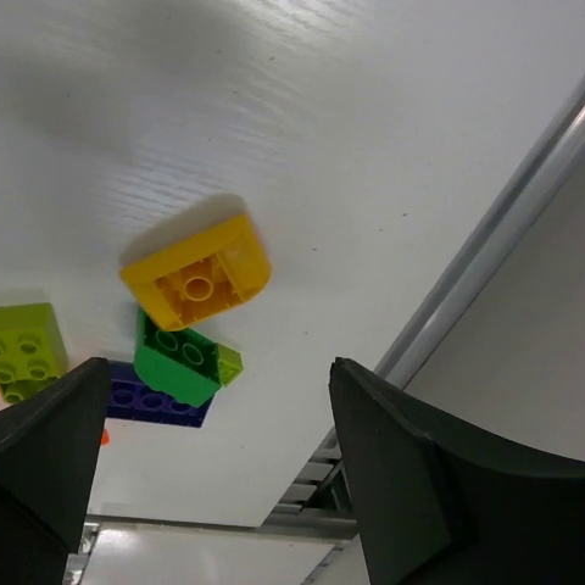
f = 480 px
[request] If this image were projected onto a see-through screen, is the yellow brick at x=198, y=271 on the right or left for viewers behind the screen?
1: left
2: right
[reply] 2
[request] Which edge of the metal rail at x=511, y=218, left or right as the camera sees it, should a person grab to hold it at the end farthest from the gripper?
1: right
2: left
[reply] 1
[request] Sweeping across the image from its right edge, which of the metal rail at x=511, y=218 or the yellow brick at x=198, y=271 would the gripper draw level with first?
1: the yellow brick
2: the metal rail
[reply] 2
